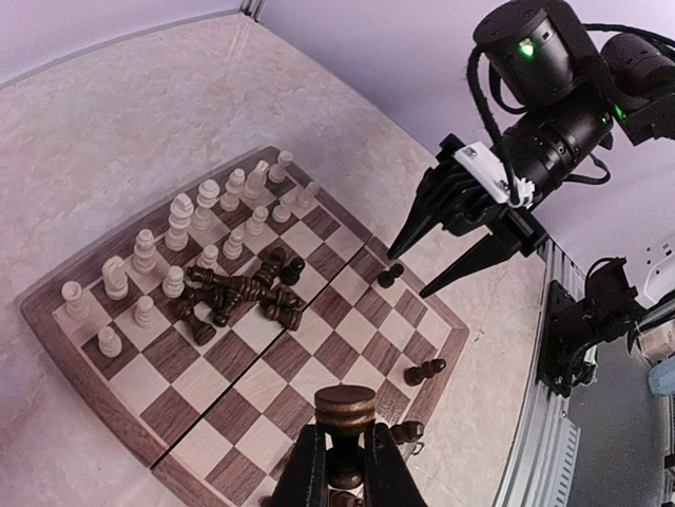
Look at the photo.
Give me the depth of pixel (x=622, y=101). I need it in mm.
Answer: 186 mm
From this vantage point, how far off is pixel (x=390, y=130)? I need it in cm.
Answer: 55.6 cm
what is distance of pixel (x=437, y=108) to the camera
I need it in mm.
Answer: 601 mm
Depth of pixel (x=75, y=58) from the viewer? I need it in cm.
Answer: 34.5 cm
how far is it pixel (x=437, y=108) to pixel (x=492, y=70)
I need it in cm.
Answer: 38.9 cm
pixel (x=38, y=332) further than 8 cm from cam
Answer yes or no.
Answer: yes
